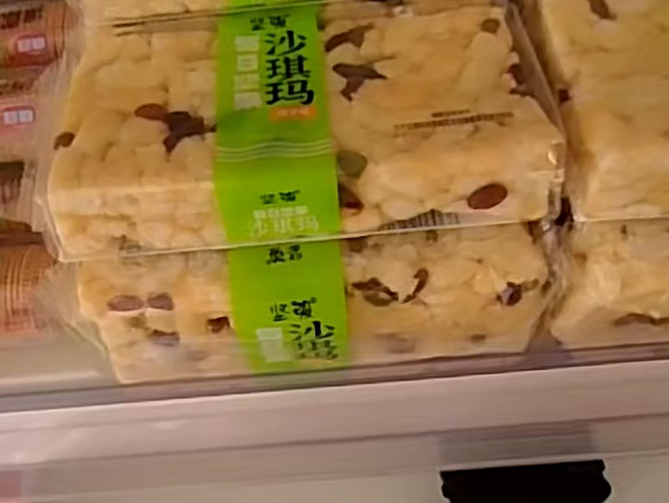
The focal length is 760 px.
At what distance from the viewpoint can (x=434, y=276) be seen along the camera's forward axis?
9.31 inches

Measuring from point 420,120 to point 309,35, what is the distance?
0.057m

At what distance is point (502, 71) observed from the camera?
9.39 inches

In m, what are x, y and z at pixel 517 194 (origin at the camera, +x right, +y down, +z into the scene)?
(0.054, -0.017, 0.225)

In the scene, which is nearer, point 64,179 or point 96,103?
point 64,179

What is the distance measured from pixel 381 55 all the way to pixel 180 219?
8.7cm

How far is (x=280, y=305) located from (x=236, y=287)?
14mm

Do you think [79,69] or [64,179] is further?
[79,69]

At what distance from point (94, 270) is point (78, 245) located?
1.5 cm

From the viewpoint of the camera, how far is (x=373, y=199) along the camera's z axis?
0.223m

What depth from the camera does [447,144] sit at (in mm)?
216

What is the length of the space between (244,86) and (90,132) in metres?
0.050

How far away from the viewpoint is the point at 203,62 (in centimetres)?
24.8

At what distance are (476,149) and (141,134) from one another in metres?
0.099

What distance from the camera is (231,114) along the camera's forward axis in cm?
22.8

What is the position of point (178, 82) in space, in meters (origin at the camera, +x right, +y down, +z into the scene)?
(-0.051, -0.055, 0.241)

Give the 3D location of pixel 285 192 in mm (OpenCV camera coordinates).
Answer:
(-14, -17, 214)

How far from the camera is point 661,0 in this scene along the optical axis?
248 millimetres

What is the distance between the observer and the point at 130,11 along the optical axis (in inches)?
9.88

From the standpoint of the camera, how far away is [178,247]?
0.231m
